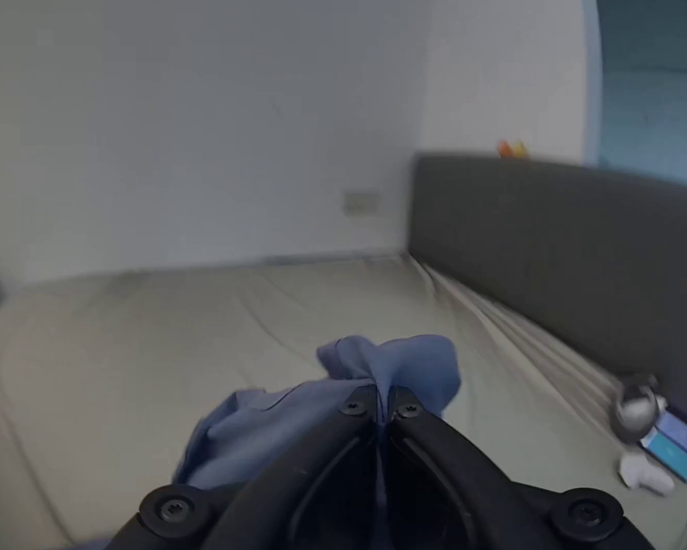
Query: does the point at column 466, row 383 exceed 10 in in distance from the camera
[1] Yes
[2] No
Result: 1
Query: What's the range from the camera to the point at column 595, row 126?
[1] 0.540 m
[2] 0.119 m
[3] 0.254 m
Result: 1
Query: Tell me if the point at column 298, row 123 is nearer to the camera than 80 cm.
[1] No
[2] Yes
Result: 1
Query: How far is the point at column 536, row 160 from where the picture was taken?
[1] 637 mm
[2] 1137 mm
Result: 1
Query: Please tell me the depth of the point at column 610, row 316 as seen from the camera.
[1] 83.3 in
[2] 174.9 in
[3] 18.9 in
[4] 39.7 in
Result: 3
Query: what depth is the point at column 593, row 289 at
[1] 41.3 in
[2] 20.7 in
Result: 2
